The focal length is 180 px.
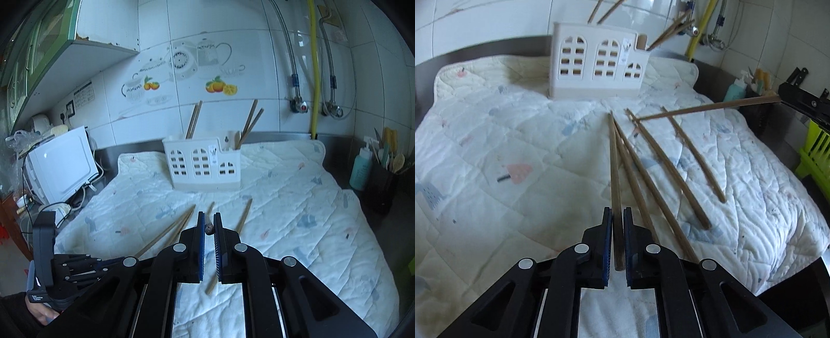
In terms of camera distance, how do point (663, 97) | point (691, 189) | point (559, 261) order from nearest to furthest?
point (559, 261), point (691, 189), point (663, 97)

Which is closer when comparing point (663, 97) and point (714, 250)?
point (714, 250)

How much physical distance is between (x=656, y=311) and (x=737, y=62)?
789 mm

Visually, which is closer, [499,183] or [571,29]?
[499,183]

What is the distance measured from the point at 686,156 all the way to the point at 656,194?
96 mm

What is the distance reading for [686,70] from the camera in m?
0.512

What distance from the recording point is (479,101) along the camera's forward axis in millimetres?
252

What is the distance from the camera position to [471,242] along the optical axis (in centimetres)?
9.7

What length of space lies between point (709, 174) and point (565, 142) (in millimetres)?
187

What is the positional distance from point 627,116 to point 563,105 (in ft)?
0.364

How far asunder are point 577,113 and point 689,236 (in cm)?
23.1

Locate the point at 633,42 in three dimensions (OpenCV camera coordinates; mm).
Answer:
(22, -229, 273)

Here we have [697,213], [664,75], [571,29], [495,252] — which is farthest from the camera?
[664,75]

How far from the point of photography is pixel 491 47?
26.4 centimetres

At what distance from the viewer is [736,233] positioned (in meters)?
0.158

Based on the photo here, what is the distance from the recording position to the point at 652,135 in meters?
0.262

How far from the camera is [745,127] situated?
411mm

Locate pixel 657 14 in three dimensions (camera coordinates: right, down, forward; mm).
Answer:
(104, -444, 376)

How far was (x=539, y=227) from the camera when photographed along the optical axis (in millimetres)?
127

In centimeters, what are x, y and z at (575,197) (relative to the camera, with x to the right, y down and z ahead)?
(-4.2, 2.6, 15.7)

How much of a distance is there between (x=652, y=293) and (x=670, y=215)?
0.241ft

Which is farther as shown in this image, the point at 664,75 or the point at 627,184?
the point at 664,75

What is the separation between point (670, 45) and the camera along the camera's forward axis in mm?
468
